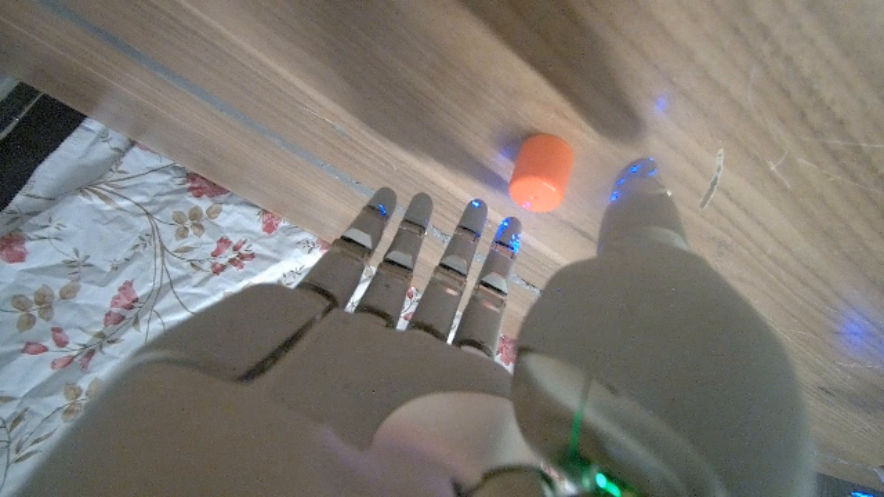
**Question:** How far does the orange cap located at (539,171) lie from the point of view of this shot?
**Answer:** Around 144 millimeters.

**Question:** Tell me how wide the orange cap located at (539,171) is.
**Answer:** roughly 26 millimeters

